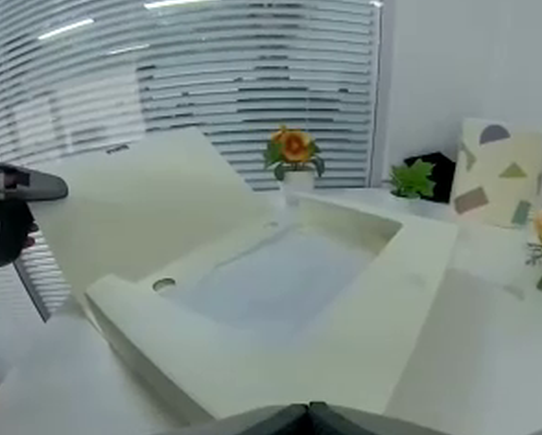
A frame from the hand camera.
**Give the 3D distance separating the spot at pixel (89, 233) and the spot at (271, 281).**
0.234 m.

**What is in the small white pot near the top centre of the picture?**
An orange flower with green leaves

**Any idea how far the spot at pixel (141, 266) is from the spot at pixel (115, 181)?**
0.146 m.

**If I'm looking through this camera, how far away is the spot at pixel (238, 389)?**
0.121 m.

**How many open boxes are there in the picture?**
One

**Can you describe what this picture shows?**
A large pale box with its lid raised sits on a white surface, with a potted orange flower, a green plant and a patterned board behind it, and window blinds in the background.

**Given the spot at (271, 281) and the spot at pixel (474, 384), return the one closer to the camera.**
The spot at pixel (474, 384).

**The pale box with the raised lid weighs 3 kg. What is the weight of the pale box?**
The pale box weighs 3 kg.

